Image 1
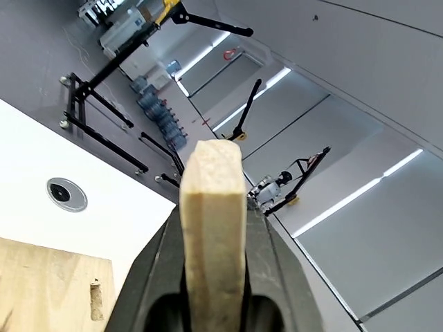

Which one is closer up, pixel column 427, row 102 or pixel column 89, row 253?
Pixel column 89, row 253
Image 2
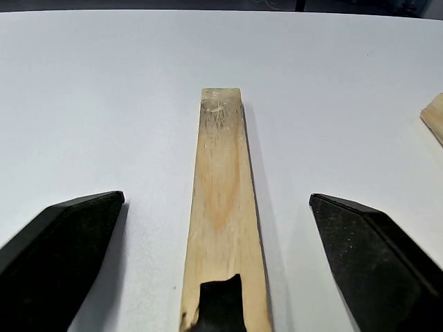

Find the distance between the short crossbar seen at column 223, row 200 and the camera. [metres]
0.082 meters
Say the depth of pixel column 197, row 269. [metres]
0.068 meters
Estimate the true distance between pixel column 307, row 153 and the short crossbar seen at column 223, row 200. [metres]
0.071 meters
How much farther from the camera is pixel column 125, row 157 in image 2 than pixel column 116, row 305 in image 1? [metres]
0.054 meters
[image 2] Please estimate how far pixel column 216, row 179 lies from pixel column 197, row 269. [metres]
0.037 meters
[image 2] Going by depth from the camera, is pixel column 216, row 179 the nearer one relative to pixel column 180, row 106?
Yep
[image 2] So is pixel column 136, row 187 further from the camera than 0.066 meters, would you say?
Yep
